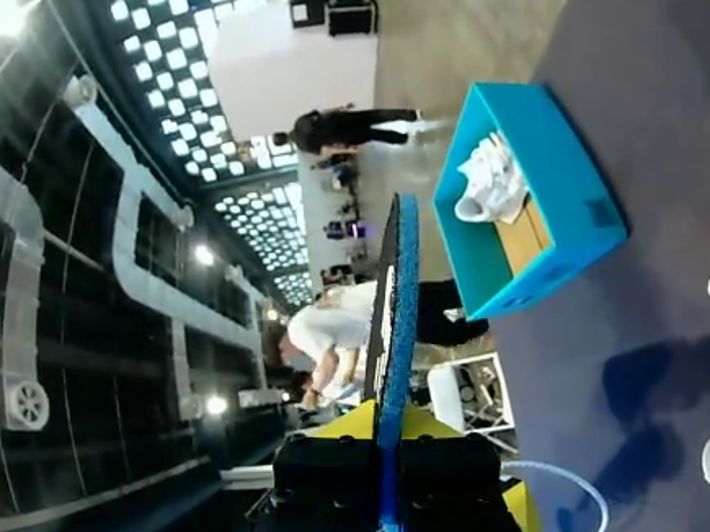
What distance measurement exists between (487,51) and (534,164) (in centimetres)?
202.8

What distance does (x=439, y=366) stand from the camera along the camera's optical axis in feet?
5.836

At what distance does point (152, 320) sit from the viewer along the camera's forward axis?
17.920ft

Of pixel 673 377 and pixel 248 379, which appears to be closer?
pixel 673 377

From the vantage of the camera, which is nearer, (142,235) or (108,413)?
(108,413)

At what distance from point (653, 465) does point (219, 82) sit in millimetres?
6252

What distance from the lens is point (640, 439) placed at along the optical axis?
0.334m

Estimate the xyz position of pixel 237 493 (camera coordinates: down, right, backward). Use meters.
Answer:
(4.677, -2.580, -5.725)

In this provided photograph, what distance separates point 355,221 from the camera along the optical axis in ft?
25.858

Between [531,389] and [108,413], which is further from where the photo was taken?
[108,413]

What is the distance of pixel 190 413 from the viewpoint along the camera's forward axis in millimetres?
5657

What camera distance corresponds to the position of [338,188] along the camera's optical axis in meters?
7.695

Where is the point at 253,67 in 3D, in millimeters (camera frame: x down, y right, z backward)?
(-3180, -1698, -4720)

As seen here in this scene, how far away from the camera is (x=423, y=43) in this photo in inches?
112.73

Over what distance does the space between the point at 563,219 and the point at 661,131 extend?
0.585 ft

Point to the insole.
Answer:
(395, 307)

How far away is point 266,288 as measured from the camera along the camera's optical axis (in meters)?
8.703

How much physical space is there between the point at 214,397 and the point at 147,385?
6.223 feet
